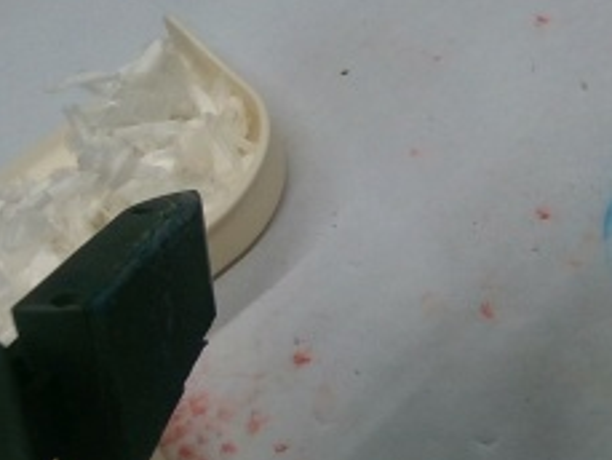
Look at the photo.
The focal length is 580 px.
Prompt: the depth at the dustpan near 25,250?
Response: It's about 15.8 centimetres away.

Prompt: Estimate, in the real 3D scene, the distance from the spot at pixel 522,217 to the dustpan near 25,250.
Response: About 12.5 centimetres apart.

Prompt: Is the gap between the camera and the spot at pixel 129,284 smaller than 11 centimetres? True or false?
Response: True

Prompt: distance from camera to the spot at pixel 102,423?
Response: It's about 7.9 centimetres away.

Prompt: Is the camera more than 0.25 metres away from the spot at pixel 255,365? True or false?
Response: False

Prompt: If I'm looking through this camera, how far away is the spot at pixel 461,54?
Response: I'd estimate 17.7 centimetres.

